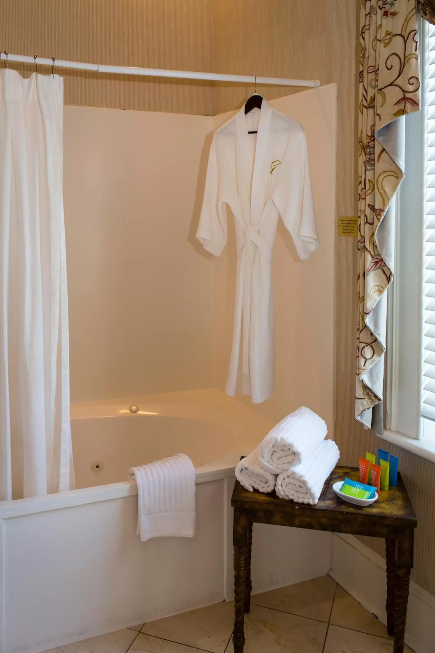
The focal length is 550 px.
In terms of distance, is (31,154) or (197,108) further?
(197,108)

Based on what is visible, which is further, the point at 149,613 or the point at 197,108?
the point at 197,108

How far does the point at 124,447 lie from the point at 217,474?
94 centimetres

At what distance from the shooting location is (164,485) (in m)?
1.99

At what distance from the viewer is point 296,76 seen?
240 centimetres

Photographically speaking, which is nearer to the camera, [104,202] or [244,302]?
[244,302]

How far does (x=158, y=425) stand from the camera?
115 inches

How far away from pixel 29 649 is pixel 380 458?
1351 mm

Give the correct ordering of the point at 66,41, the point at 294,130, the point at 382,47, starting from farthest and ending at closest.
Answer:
the point at 66,41
the point at 294,130
the point at 382,47

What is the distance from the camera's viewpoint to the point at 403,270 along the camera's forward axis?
186 centimetres

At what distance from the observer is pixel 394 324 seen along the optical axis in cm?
189

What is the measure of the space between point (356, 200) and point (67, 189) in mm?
1549

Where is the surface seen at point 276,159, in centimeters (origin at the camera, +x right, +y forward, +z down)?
(24, 227, -68)

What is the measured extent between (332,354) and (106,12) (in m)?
2.15

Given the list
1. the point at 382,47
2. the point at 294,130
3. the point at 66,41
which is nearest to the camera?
the point at 382,47

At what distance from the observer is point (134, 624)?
79.3 inches

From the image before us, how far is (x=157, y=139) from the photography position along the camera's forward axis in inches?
120

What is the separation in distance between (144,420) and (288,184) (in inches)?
57.0

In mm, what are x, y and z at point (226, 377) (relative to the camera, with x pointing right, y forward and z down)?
(52, 3150, 289)

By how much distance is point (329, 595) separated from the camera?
7.20 ft

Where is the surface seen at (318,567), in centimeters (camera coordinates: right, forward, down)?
(43, 232, 101)

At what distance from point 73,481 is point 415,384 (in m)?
1.29

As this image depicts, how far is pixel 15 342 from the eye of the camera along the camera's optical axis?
1944mm
